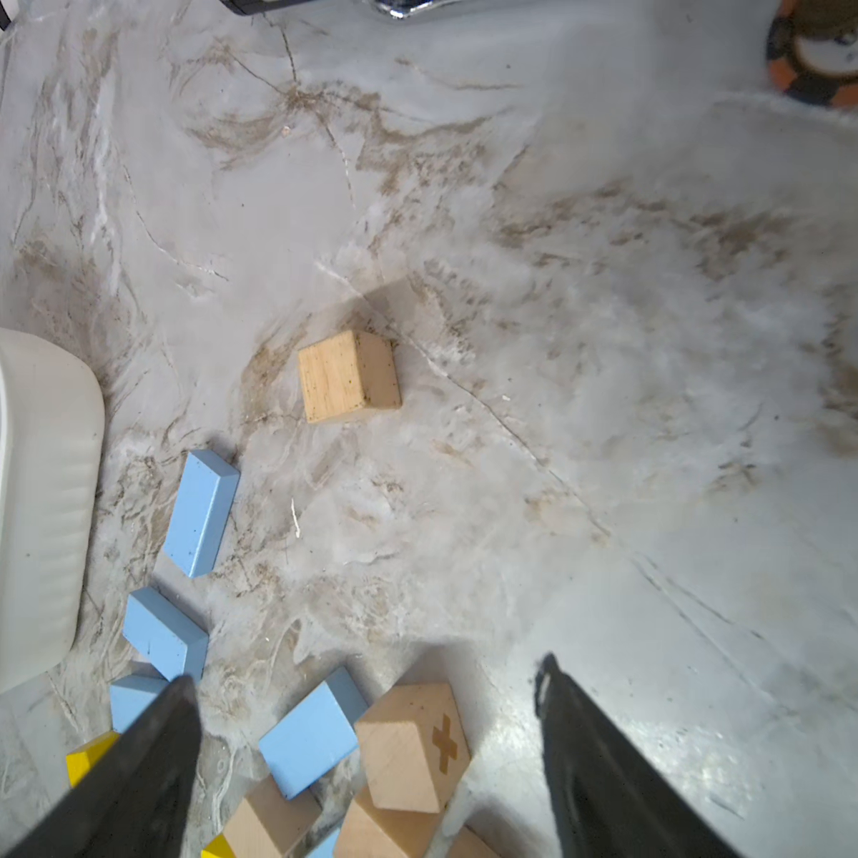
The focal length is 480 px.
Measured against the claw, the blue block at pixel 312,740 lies left.
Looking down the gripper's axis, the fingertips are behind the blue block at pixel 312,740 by 7.4 cm.
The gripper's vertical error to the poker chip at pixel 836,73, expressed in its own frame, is 10.9 cm up.
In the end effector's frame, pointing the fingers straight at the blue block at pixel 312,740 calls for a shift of 2.8 cm left and 13.0 cm down.
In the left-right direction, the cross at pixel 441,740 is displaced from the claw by 2.5 cm right.
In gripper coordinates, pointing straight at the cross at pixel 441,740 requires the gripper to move down.
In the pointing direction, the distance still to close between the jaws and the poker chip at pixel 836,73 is 9.5 cm.
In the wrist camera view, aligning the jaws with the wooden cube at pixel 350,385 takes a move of 1.0 cm left and 1.7 cm up.
